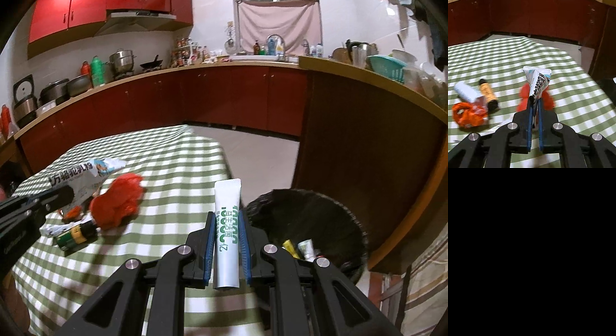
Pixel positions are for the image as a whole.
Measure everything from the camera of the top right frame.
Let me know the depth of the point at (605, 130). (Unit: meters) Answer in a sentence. From the lens, the point at (605, 130) is about 0.174m away.
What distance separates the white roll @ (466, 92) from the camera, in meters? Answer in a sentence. Seen from the camera, the white roll @ (466, 92) lies at a depth of 0.207m.
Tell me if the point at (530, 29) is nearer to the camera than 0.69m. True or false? false
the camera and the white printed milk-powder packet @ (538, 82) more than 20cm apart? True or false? false
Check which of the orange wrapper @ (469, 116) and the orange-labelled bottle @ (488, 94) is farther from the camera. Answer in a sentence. Comparing the orange-labelled bottle @ (488, 94) and the orange wrapper @ (469, 116), the more distant object is the orange-labelled bottle.
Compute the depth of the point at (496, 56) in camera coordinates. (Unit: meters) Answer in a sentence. The point at (496, 56) appears at a camera distance of 0.360m.
